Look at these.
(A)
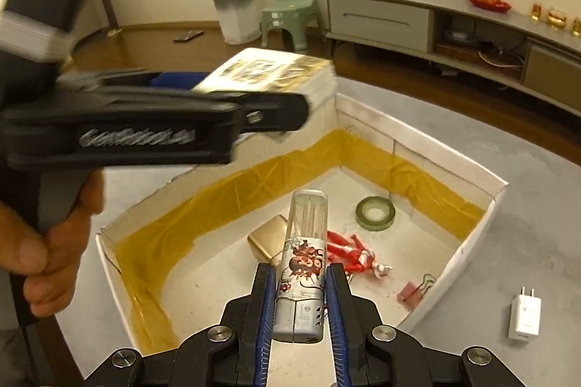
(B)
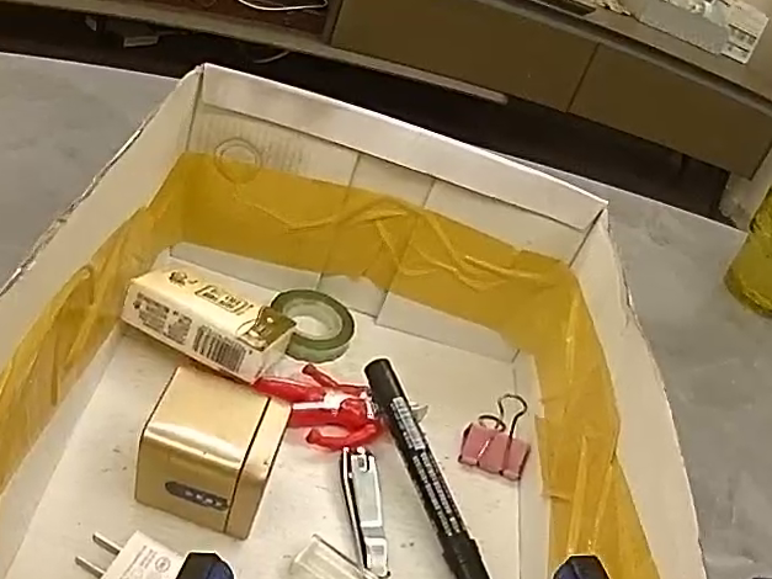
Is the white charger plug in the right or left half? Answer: Left.
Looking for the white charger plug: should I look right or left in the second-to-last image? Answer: Right.
